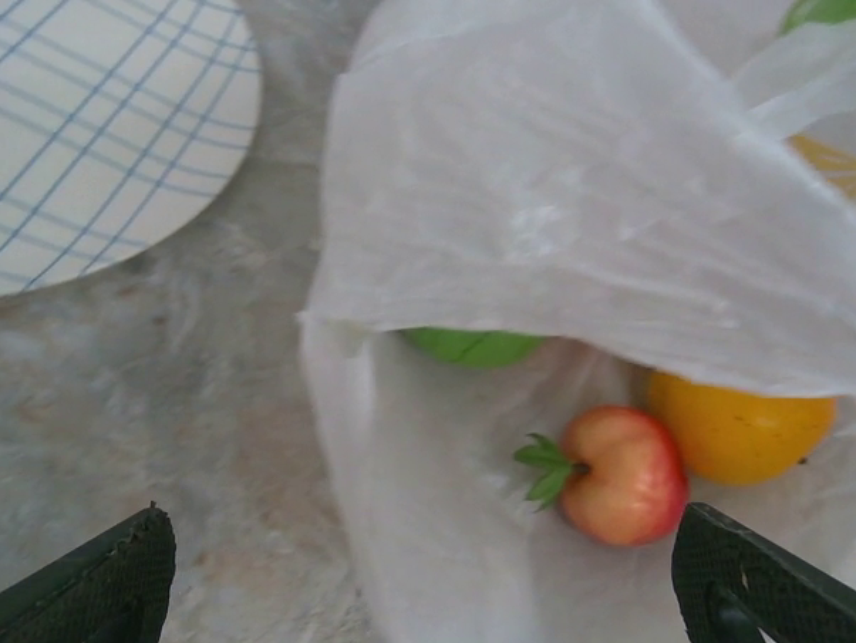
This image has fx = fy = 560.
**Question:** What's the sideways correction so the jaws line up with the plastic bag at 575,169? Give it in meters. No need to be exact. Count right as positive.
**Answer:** 0.04

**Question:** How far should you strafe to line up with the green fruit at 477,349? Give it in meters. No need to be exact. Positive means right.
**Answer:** 0.02

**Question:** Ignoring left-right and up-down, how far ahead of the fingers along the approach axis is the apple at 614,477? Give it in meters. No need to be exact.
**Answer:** 0.11

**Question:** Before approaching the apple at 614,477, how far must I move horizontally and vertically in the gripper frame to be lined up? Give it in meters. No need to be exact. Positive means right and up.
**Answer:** (0.08, -0.08)

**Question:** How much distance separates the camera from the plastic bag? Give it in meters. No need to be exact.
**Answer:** 0.13

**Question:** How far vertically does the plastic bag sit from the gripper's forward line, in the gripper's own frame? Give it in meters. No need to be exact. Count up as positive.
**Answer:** 0.05

